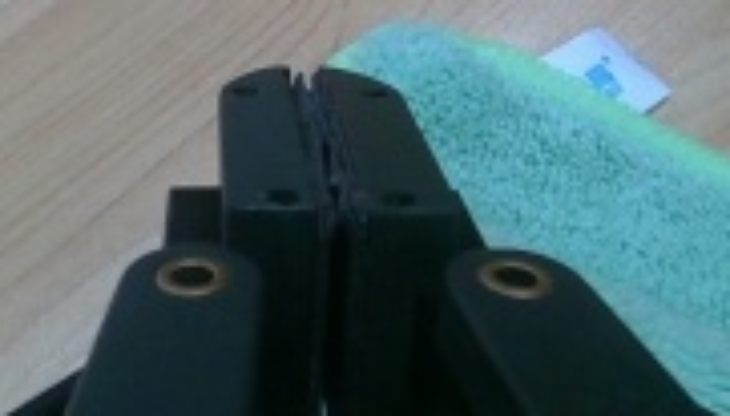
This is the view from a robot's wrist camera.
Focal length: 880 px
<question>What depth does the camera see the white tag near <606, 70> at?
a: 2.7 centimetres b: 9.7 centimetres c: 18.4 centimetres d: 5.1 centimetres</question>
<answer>c</answer>
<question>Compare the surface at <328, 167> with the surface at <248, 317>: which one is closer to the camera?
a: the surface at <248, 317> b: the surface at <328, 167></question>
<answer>a</answer>
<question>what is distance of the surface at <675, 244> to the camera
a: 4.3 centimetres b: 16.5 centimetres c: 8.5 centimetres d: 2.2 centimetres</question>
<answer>b</answer>
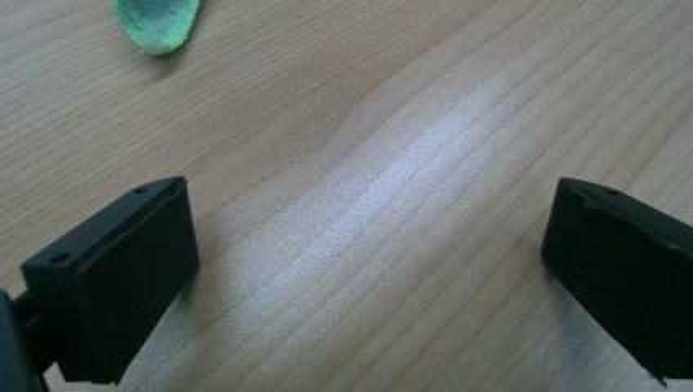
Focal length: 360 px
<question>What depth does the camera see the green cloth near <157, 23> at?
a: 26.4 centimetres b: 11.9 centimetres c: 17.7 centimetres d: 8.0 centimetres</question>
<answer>b</answer>
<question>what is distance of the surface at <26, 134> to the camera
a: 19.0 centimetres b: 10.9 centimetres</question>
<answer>b</answer>
